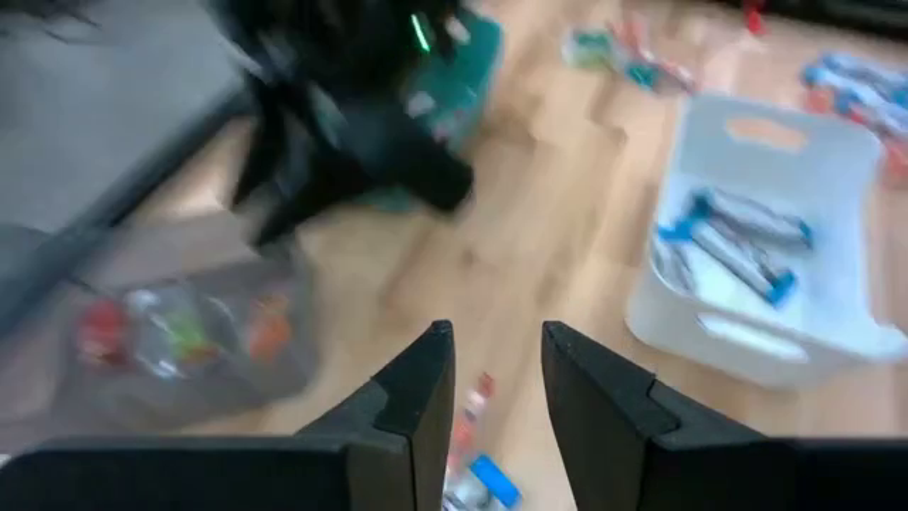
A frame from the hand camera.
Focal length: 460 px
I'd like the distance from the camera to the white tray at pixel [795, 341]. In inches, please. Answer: 9.7 in
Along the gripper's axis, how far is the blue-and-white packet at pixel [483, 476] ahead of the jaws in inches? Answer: 4.5 in
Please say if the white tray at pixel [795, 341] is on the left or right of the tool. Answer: right
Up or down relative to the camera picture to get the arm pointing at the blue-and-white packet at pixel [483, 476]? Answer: down
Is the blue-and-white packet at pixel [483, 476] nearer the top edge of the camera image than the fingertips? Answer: no
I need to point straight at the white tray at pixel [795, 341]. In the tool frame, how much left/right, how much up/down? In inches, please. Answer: right 6.8 in, then down 2.8 in
